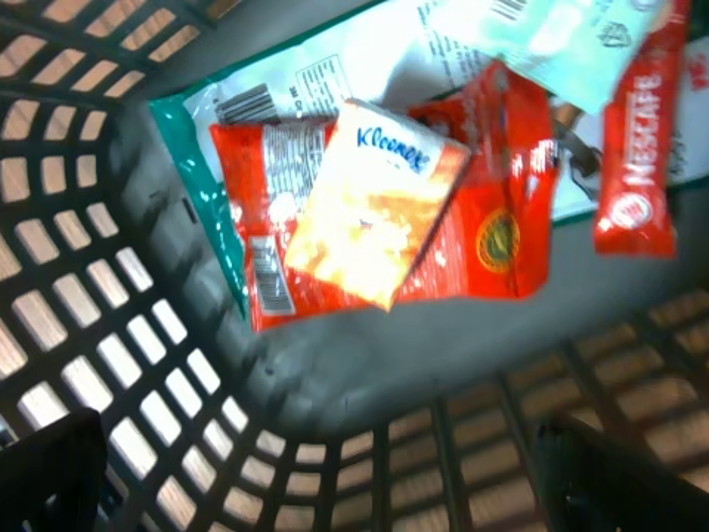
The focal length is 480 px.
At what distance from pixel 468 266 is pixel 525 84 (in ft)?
0.276

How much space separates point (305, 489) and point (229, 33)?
0.239m

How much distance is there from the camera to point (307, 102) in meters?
0.235

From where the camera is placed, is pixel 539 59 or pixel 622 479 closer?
pixel 622 479

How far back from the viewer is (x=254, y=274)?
0.243 meters

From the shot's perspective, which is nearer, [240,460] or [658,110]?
[658,110]

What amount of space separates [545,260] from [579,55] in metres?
0.096

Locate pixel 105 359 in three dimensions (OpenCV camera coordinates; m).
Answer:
(-0.116, 0.044, 0.214)

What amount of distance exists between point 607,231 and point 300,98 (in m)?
0.156

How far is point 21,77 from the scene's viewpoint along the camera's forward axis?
6.96 inches

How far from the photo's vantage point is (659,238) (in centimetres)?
22.0

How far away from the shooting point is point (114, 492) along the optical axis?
0.189 m

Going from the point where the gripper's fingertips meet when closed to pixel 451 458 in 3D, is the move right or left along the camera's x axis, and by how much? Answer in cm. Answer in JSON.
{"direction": "right", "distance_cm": 5.4}

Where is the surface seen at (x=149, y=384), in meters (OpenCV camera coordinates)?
(-0.102, 0.059, 0.230)

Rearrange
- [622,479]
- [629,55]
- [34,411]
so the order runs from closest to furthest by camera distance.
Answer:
[622,479]
[34,411]
[629,55]

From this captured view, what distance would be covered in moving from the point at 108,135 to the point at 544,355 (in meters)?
0.260

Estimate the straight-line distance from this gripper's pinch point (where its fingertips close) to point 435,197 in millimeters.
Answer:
118

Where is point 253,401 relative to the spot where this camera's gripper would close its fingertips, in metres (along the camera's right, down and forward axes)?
(-0.054, 0.049, 0.195)

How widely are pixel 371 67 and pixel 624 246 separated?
0.141m

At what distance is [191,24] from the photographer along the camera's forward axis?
0.707 feet

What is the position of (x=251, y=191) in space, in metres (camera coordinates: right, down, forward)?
(-0.049, -0.036, 0.226)

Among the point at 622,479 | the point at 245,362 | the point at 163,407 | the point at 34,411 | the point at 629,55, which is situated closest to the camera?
the point at 622,479

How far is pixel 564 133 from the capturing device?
0.229 m

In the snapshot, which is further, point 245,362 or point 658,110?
point 245,362

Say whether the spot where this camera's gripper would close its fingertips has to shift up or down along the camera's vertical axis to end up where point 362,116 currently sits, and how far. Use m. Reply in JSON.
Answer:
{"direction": "up", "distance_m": 0.091}

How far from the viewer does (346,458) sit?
268mm

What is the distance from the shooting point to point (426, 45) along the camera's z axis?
22.6 centimetres
